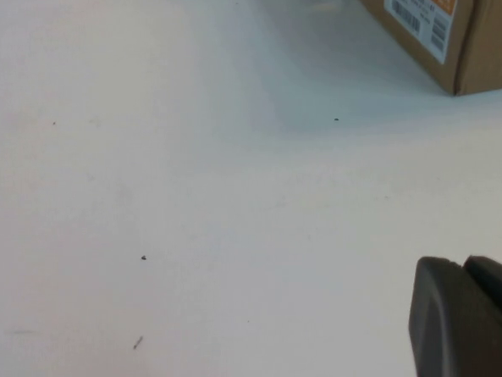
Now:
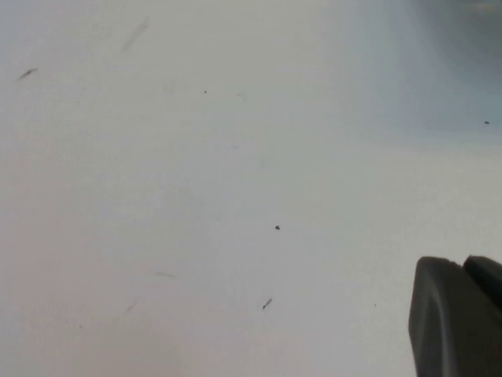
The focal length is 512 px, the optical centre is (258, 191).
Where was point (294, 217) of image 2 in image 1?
[160, 244]
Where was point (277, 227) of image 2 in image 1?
[143, 257]
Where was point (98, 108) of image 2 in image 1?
out of view
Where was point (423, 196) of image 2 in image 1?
[285, 201]
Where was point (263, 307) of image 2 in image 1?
[134, 346]
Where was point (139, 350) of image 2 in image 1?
out of view
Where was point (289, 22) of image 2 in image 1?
[139, 40]
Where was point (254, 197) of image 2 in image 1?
[116, 230]
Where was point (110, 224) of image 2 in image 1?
out of view
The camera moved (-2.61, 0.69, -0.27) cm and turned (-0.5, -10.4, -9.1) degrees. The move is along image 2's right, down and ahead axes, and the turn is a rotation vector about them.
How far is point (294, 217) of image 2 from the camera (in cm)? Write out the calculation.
In image 1: (160, 244)
Lens distortion: small
Without the rotation = (160, 244) rotated by (0.5, 10.4, 9.1) degrees = (247, 230)
Disparity in x = 247 - 294 = -47 px
Pixels from centre = 247 - 258 = -11 px
Depth = (focal length * move right - pixels from centre * move ahead) / disparity = (512 * (-2.61) - (-11) * (-0.27)) / (-47) = (-1336.32 - 2.97) / (-47) = -1339.29 / (-47) = 28.5 cm
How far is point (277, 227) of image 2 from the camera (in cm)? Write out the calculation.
In image 1: (143, 257)
Lens distortion: small
Without the rotation = (143, 257) rotated by (0.5, 10.4, 9.1) degrees = (229, 240)
Disparity in x = 229 - 277 = -48 px
Pixels from centre = 229 - 258 = -29 px
Depth = (focal length * move right - pixels from centre * move ahead) / disparity = (512 * (-2.61) - (-29) * (-0.27)) / (-48) = (-1336.32 - 7.83) / (-48) = -1344.15 / (-48) = 28.0 cm
